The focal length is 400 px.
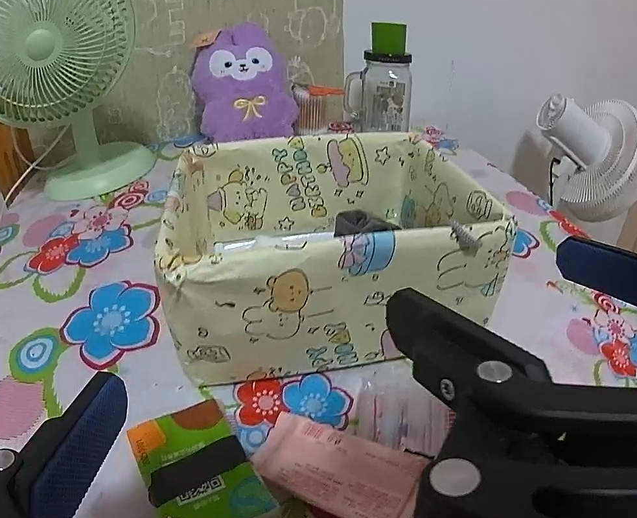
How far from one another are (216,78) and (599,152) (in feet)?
2.410

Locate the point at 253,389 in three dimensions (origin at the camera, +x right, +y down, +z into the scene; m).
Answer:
(-0.039, 0.079, 0.231)

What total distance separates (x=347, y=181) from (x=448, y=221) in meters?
0.096

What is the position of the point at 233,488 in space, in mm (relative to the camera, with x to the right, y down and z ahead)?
(-37, 103, 155)

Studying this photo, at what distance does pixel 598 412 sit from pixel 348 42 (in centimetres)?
69.1

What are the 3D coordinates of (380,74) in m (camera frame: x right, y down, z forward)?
(0.093, -0.266, 0.529)

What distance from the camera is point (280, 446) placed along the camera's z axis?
0.188 metres

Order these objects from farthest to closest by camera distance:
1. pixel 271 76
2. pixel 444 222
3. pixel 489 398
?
pixel 271 76
pixel 444 222
pixel 489 398

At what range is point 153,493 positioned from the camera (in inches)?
5.84

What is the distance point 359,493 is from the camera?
154 millimetres

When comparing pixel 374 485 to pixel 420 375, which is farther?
pixel 374 485

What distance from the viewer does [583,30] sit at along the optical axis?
694 mm

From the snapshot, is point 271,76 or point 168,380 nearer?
point 168,380

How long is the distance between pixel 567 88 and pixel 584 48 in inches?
4.94

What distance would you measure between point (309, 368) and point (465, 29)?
0.723m

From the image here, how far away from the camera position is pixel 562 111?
63.0 centimetres

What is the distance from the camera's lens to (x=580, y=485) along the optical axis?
0.041 m

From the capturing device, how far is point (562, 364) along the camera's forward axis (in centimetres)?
24.2

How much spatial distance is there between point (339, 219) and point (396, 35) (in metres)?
0.392

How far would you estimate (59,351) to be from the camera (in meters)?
0.244

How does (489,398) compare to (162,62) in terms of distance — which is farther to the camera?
(162,62)

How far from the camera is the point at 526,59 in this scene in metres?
0.712

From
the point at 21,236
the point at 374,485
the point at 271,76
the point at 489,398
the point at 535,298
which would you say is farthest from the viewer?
the point at 271,76
